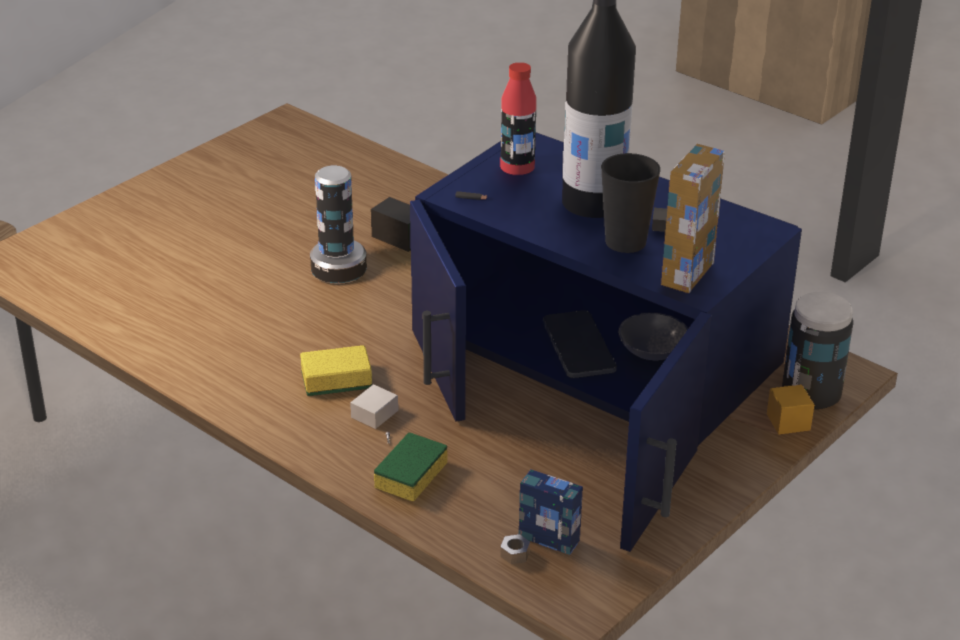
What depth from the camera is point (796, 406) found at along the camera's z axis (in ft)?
7.391

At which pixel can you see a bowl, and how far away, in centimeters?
[651,335], 242.4 centimeters

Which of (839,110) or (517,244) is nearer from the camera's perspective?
(517,244)

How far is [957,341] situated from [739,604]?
1.024 meters

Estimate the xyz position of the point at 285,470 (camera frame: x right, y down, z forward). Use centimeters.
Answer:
(-25.3, 19.6, 221.9)

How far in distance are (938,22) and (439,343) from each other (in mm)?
3362

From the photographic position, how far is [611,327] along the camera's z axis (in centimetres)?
244.8

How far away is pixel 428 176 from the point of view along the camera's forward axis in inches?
111.66

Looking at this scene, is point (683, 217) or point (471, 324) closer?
point (683, 217)

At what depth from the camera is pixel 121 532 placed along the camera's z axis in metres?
3.272

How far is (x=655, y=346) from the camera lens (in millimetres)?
2404

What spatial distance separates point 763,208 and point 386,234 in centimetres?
184.2

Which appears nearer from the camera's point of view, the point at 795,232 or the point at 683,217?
the point at 683,217

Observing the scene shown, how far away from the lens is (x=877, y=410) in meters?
3.604

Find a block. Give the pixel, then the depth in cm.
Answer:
(392, 223), 263.5 cm

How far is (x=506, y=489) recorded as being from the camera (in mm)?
2183

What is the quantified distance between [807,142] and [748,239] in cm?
238.8

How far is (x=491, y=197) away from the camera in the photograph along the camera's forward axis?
2346 mm

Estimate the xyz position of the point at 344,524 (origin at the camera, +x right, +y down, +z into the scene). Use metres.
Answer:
(-0.262, 0.395, 3.296)
